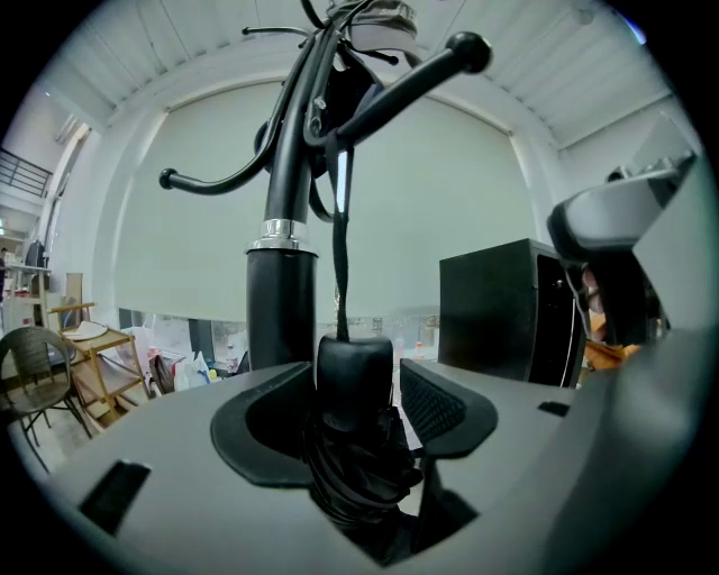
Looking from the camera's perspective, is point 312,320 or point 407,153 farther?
point 407,153

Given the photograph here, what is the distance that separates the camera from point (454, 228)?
912 millimetres

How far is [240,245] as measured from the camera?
2.415ft

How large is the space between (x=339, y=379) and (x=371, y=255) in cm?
78.0

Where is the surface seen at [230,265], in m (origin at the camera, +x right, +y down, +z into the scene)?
(-0.632, -0.092, 0.728)

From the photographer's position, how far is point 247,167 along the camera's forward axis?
0.354ft

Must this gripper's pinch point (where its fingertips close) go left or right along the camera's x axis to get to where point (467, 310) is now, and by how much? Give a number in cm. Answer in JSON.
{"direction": "right", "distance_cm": 33.2}

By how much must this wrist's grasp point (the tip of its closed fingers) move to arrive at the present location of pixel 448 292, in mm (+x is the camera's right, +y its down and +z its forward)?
(315, -23, 450)

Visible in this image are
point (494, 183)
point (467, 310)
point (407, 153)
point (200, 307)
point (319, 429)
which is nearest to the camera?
point (319, 429)

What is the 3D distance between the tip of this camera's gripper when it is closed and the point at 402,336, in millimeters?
925

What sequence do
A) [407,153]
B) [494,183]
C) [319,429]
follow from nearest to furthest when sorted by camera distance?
[319,429]
[407,153]
[494,183]

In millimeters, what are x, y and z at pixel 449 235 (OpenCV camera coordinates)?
(540, -288, 905)

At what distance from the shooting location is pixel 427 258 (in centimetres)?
87.8

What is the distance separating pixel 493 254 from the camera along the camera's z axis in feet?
1.232

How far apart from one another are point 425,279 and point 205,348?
132.4cm

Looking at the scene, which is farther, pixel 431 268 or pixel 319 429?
pixel 431 268

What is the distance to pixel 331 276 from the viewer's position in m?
0.824

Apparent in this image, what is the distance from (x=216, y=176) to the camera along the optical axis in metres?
0.703

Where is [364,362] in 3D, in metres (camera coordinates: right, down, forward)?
(0.003, 0.036, 0.074)

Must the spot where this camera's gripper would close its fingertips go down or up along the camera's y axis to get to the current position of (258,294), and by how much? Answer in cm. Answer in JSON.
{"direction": "up", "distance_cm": 4.7}

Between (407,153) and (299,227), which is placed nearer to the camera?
(299,227)

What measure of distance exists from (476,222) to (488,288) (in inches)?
31.72

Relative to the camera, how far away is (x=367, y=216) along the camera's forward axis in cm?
83.0

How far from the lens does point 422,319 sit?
908 millimetres

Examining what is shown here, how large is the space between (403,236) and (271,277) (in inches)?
33.58

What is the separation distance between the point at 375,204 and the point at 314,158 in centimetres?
79.7

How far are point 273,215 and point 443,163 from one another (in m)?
1.271
